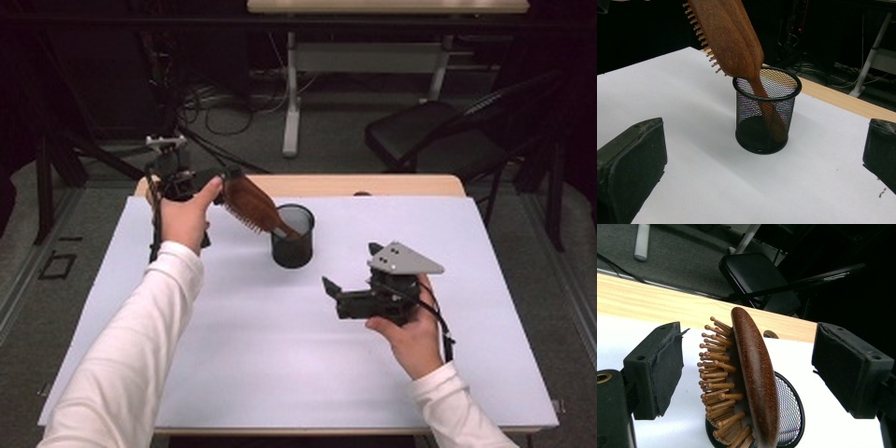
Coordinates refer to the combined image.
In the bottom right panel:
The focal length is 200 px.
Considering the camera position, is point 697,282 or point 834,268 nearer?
point 834,268

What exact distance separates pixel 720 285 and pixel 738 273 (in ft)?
2.12

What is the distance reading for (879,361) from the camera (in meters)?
0.07

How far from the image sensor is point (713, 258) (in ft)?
5.56

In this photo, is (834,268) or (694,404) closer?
(694,404)

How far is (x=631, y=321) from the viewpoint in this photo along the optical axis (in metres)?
0.29

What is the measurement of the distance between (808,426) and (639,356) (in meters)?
0.38

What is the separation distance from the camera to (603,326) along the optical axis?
263 millimetres

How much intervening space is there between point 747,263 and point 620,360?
904 millimetres

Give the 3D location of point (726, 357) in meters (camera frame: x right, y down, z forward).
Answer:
(-0.010, 0.011, 0.097)

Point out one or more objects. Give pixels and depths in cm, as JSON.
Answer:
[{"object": "hairbrush", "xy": [749, 378], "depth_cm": 9.3}]

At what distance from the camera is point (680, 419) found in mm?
259

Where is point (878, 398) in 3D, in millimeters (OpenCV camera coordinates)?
(49, 23, 77)

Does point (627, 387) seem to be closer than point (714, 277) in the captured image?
Yes

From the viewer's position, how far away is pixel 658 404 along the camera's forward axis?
77 mm

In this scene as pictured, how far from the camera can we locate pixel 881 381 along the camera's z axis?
77 millimetres

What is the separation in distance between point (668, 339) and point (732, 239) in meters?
2.20

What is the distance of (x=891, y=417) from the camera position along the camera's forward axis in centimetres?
7.1
